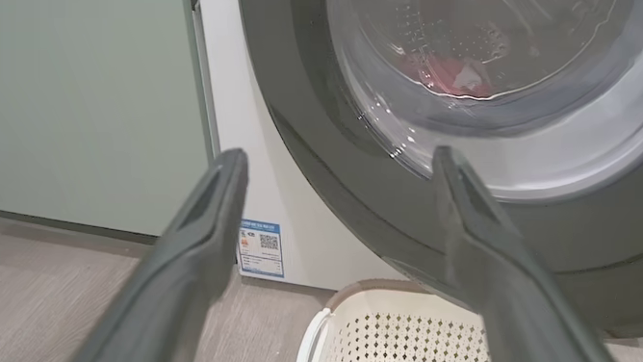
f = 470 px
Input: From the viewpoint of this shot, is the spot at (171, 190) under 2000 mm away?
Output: Yep
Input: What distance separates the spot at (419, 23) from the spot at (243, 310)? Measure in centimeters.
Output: 50.6 cm
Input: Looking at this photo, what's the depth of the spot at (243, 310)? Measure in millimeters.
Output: 764 mm
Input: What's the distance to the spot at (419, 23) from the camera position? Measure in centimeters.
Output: 48.9 cm
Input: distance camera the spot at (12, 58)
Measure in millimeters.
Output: 618 mm
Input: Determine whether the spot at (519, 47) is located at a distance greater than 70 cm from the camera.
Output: Nope
